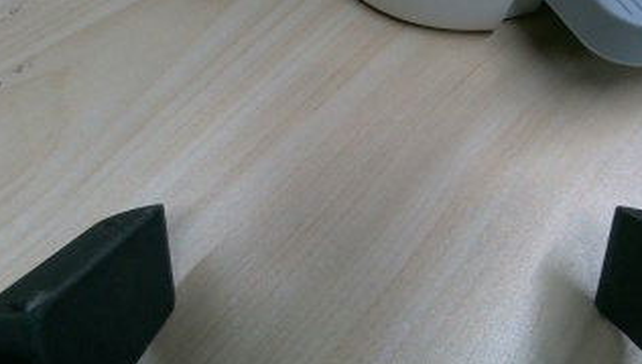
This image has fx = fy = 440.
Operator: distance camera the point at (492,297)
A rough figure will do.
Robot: 10 centimeters
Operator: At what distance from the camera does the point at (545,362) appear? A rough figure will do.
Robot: 9 centimeters
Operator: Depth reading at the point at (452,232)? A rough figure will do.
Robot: 10 centimeters
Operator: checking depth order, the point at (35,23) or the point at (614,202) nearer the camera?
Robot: The point at (614,202)
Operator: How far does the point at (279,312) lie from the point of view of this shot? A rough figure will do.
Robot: 10 centimeters
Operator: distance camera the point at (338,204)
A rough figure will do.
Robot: 11 centimeters
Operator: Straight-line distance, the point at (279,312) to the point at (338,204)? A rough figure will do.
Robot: 3 centimeters
